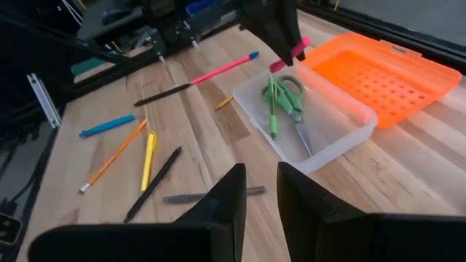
[request] tcp to the green pen at pixel (271, 109) along the approach axis, how far
Measure in centimeters.
[reply] 29.1cm
[request] Determine the left-right offset of the green pen at pixel (271, 109) from the fingertips. Measure in centimeters.
[reply] 4.8cm to the right
